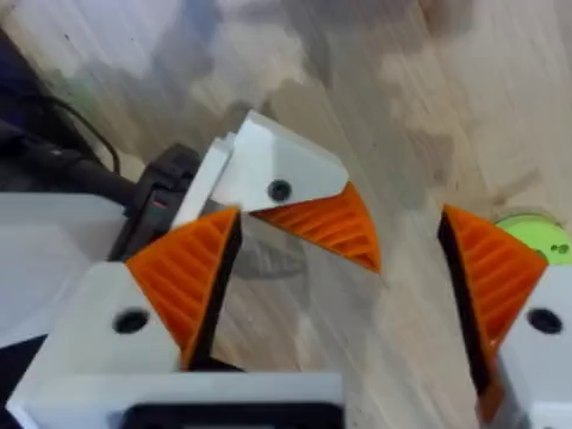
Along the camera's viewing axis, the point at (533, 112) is 0.35 metres out.
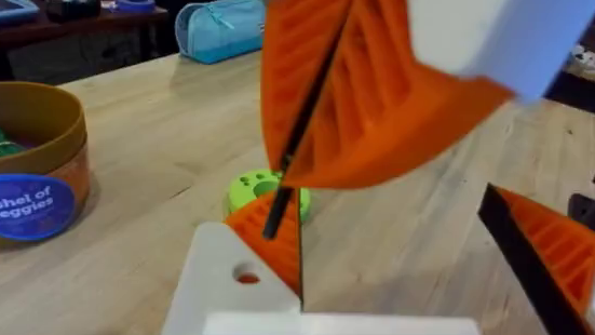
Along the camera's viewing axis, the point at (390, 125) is 0.10 metres out.
